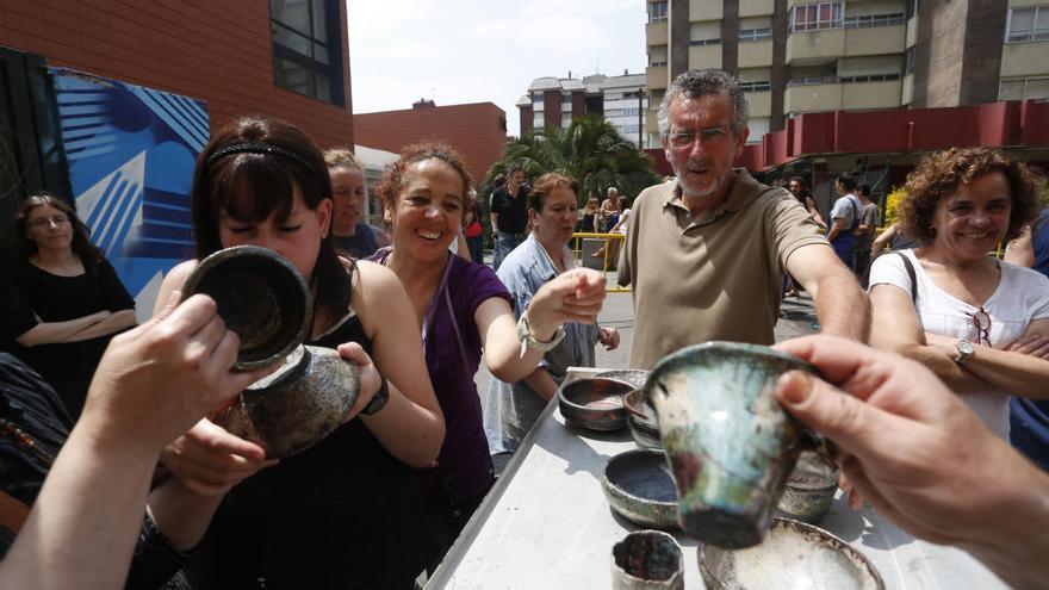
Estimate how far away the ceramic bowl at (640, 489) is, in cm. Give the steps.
Endpoints: (640, 449), (640, 526)
Physical size ≈ 22.2 cm
Size in the image = 526 - 449 = 77 px
Focal length ≈ 550 px
Depth = focal length × physical size / size in the image = 550 × 22.2 / 77 = 158.6 cm
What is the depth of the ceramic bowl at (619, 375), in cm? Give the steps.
Endpoints: (596, 373), (645, 383)
Physical size ≈ 21.6 cm
Size in the image = √((645 - 596)² + (383 - 373)²) = 50 px
Depth = focal length × physical size / size in the image = 550 × 21.6 / 50 = 237.6 cm
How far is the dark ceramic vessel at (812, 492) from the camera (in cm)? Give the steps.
Endpoints: (823, 456), (798, 520)
Physical size ≈ 17.2 cm
Size in the image = √((823 - 798)² + (520 - 456)²) = 69 px
Depth = focal length × physical size / size in the image = 550 × 17.2 / 69 = 137.1 cm
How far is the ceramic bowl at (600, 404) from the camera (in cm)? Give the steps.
Endpoints: (559, 389), (633, 389)
Physical size ≈ 29.0 cm
Size in the image = 633 - 559 = 74 px
Depth = focal length × physical size / size in the image = 550 × 29.0 / 74 = 215.5 cm
